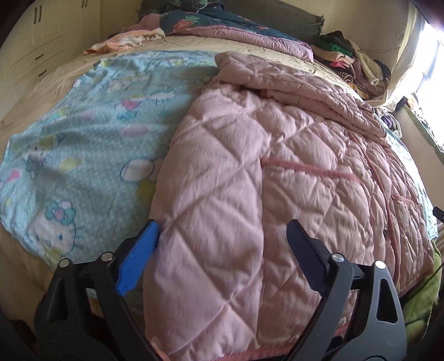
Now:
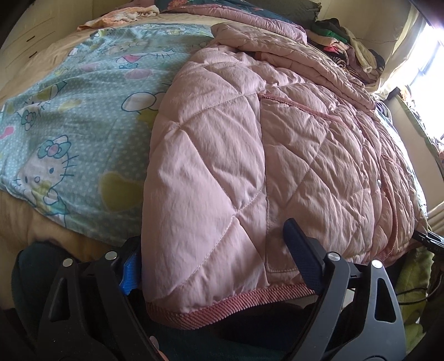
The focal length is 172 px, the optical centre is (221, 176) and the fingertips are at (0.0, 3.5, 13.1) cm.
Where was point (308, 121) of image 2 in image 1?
[313, 190]
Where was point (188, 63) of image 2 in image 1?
[186, 119]
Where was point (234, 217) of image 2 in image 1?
[224, 305]
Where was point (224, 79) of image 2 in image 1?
[222, 145]
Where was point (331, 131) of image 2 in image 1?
[338, 194]
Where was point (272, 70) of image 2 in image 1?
[278, 117]
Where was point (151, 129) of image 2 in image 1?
[149, 211]
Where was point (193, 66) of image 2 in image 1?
[190, 125]
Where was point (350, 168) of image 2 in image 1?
[353, 235]
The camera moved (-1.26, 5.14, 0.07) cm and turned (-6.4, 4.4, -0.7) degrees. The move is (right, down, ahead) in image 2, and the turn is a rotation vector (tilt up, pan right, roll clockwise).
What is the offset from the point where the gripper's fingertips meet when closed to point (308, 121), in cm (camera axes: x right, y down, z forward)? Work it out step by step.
Same point in image 1: (313, 190)
Lens distortion: too large to triangulate
Depth by eye ≈ 14.8 cm
Right of the camera ≈ 8.5 cm
Down from the camera ≈ -5.4 cm
Offset = (right, down, depth) − fingertips = (8.5, -5.4, 14.8) − (0.0, 3.5, 13.1) = (8.5, -8.9, 1.7) cm
If I closed now, would that point be between the fingertips? no
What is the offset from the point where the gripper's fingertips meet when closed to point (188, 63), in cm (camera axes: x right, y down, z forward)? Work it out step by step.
Same point in image 1: (186, 119)
Lens distortion: too large to triangulate
Depth by eye ≈ 16.8 cm
Right of the camera ≈ -3.9 cm
Down from the camera ≈ -13.4 cm
Offset = (right, down, depth) − fingertips = (-3.9, -13.4, 16.8) − (0.0, 3.5, 13.1) = (-3.9, -16.9, 3.7) cm
If I closed now, would that point be between the fingertips? no
